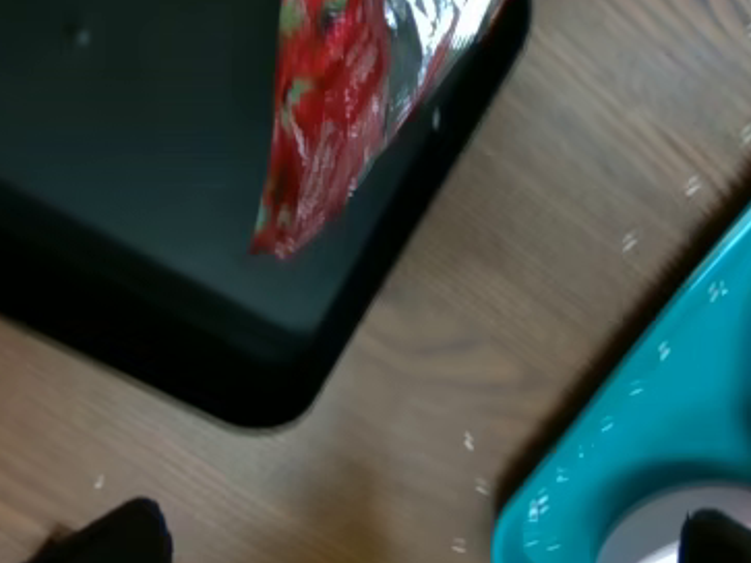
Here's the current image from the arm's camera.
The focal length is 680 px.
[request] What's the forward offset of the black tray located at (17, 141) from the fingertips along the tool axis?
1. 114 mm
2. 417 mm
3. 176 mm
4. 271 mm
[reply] 3
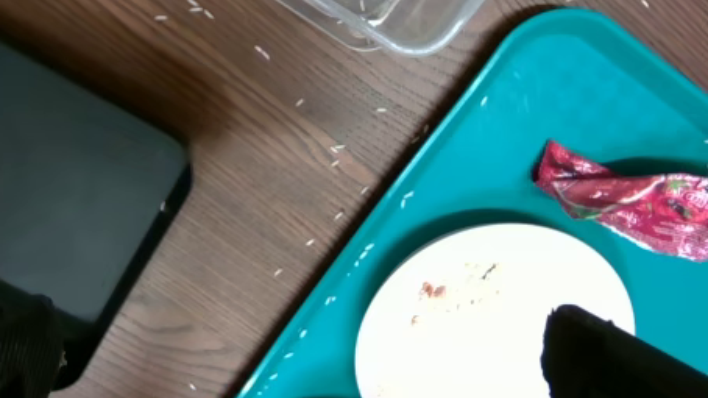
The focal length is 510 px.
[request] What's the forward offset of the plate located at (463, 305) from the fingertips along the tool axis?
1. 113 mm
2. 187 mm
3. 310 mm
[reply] 2
